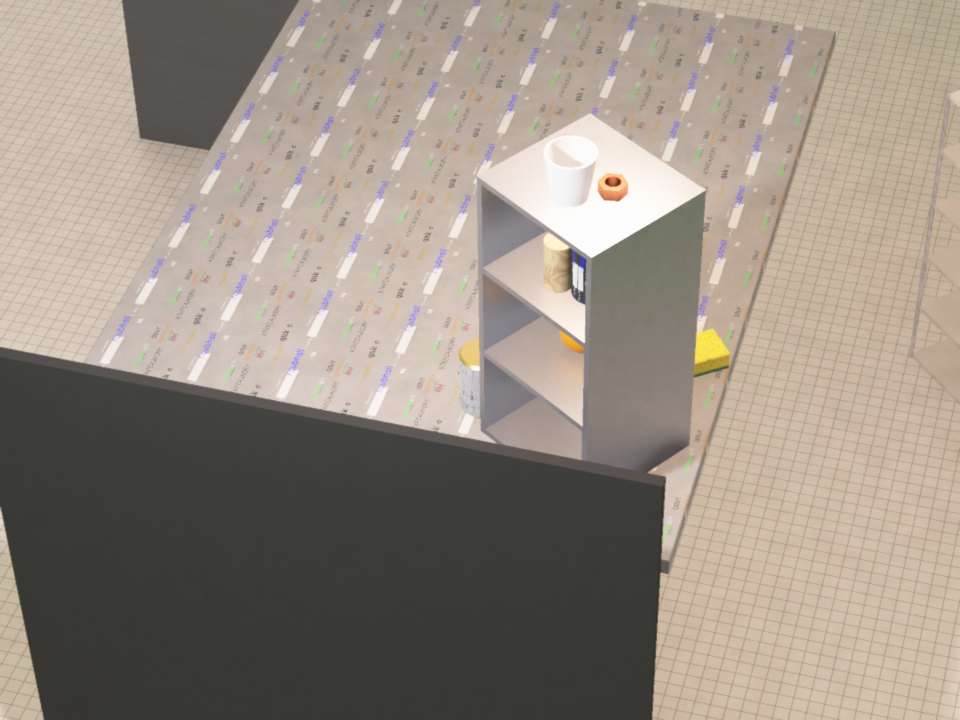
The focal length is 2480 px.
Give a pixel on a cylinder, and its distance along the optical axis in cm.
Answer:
(556, 265), 360.0 cm

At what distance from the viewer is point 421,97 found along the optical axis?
4.565 meters

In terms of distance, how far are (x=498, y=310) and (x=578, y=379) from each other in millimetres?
161

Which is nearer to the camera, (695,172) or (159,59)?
(695,172)

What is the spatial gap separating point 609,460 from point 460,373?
0.301 meters

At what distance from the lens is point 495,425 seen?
3.913 meters

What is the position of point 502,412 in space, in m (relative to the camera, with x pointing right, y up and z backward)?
(0.035, -0.083, -3.915)

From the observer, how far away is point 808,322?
5.213 meters

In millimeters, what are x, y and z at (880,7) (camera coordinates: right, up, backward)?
(976, 859, -6055)

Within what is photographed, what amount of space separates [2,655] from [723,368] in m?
1.483

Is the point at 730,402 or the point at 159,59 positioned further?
the point at 159,59

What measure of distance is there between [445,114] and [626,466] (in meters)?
0.995

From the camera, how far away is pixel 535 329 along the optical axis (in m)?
3.828

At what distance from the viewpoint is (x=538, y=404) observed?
394.7cm

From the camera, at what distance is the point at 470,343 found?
390.6cm

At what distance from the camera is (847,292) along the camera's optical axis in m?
5.282

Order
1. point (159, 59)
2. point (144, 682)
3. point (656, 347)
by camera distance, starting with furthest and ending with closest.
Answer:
point (159, 59) > point (144, 682) > point (656, 347)

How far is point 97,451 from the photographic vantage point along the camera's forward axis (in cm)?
369.4
